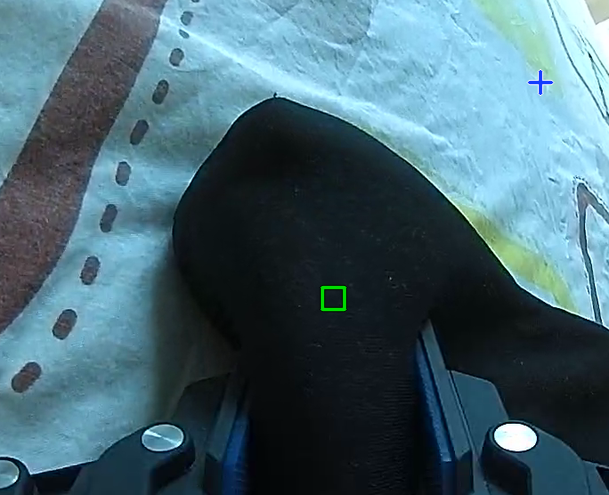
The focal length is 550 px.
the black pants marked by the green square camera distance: 98 mm.
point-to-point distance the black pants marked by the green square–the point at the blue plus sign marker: 416 mm.
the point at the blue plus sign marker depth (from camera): 429 mm.
